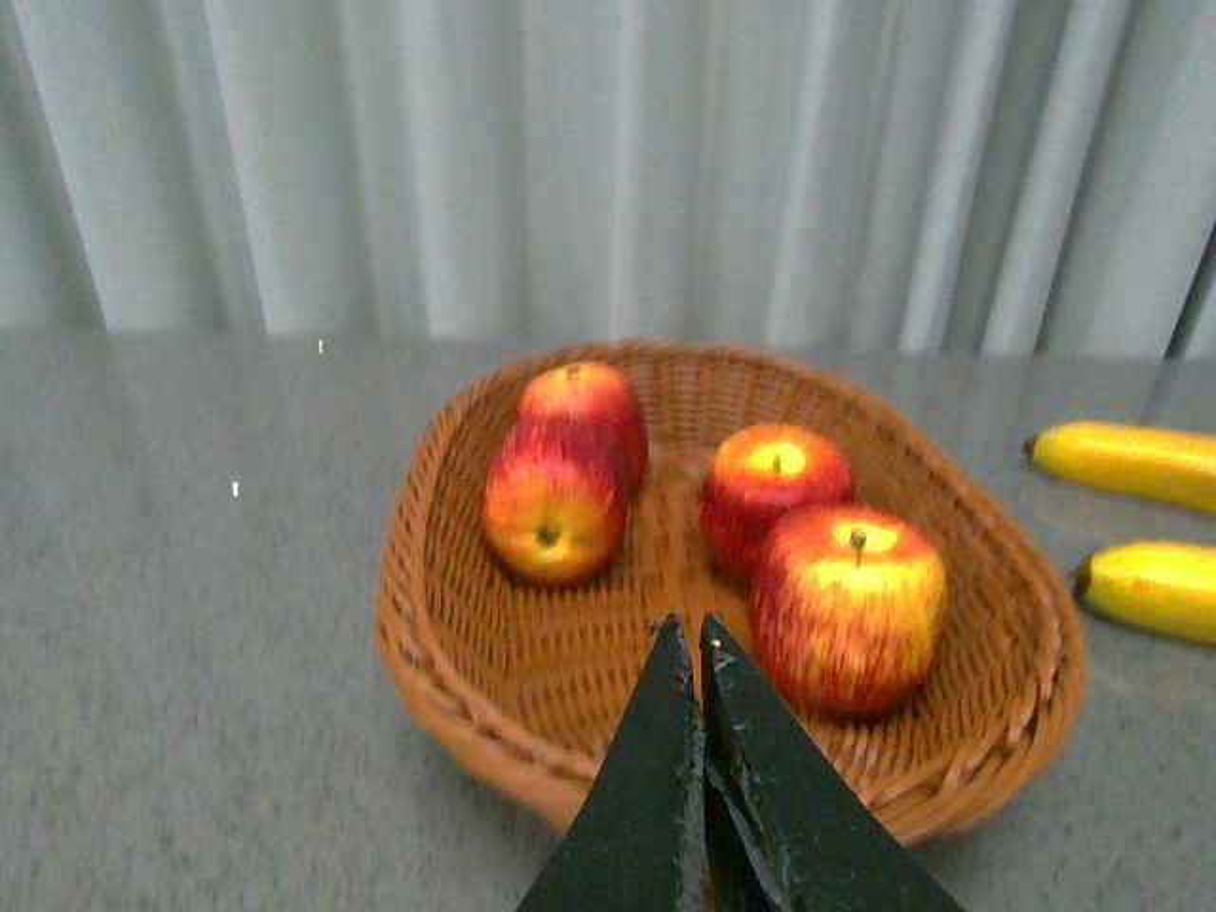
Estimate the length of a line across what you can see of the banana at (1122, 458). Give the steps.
Real span ≈ 4.2 cm
Endpoints: (1117, 491), (1129, 423)
Span in pixels = sqrt((1129 - 1117)^2 + (491 - 423)^2) = 69 px
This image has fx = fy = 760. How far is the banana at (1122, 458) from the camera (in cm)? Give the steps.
Depth = focal length * real span / span in pixels = 760 * 4.2 / 69 = 46.3 cm
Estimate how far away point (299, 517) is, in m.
0.41
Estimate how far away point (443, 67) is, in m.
0.58
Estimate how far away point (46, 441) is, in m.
0.49
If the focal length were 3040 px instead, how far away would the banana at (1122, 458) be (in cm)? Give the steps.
Depth = focal length * real span / span in pixels = 3040 * 4.2 / 69 = 185.0 cm
